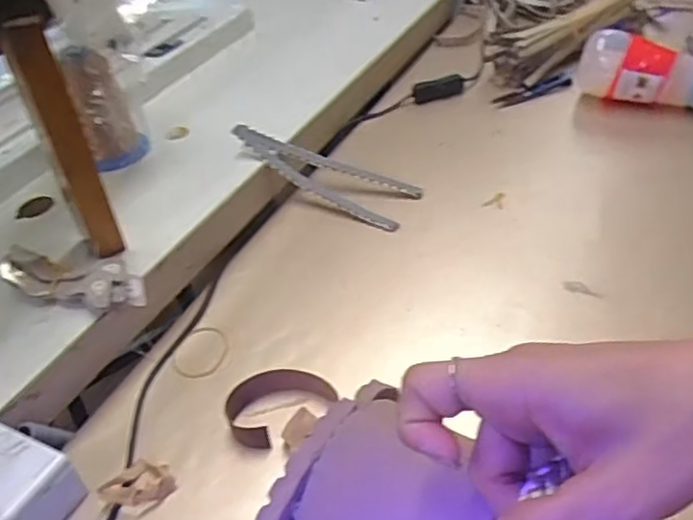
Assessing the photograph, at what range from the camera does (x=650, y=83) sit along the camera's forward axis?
2.124 feet

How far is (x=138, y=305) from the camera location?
0.481 metres

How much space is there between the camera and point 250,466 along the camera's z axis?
15.89 inches

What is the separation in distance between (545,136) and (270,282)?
321 millimetres

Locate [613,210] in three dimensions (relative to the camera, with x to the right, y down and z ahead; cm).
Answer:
(23.0, -4.3, 55.3)

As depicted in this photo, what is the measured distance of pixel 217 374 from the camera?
0.464 meters

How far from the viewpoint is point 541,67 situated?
73.3cm

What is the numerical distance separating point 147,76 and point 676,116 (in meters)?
0.593

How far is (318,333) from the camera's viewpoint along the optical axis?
489 mm

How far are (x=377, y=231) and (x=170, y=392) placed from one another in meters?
0.225

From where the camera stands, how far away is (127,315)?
1.567 ft

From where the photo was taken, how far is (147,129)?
687mm

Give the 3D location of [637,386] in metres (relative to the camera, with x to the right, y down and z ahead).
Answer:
(0.094, 0.041, 0.205)

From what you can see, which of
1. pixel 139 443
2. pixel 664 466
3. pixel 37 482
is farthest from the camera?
pixel 139 443

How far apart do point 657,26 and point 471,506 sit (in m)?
0.762

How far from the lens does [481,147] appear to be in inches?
25.62

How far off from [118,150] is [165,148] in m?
0.050

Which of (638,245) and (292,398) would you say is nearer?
(292,398)

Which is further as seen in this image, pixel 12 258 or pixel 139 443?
pixel 12 258

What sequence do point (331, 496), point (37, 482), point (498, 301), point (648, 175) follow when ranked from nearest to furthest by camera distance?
point (331, 496) → point (37, 482) → point (498, 301) → point (648, 175)

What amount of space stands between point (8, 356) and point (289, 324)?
7.93 inches

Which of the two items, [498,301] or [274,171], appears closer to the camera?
[498,301]

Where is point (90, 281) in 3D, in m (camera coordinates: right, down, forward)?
(-0.190, 0.016, 0.479)
